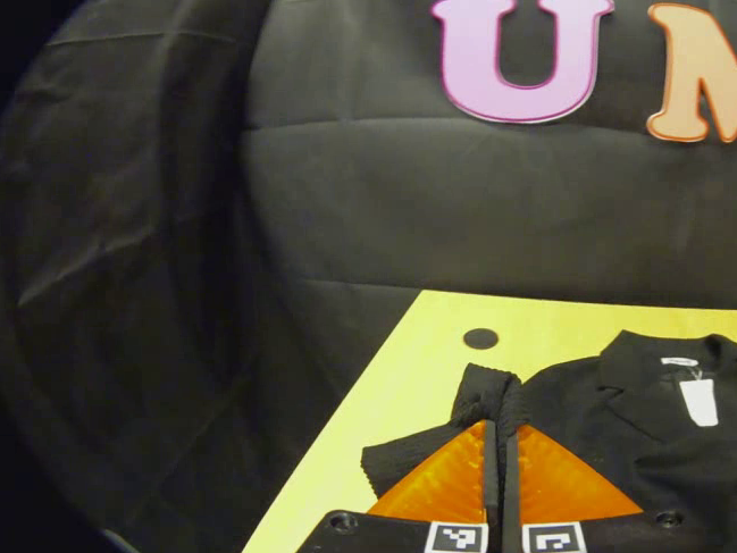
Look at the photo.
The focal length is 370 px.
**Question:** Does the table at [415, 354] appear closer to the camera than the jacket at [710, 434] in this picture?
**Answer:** no

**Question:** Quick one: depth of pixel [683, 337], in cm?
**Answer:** 36.6

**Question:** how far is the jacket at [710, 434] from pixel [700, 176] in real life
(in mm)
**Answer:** 475

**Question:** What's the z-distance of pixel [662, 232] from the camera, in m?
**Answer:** 0.448

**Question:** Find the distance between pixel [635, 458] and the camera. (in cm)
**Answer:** 20.9

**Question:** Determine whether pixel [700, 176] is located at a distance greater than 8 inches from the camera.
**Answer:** yes

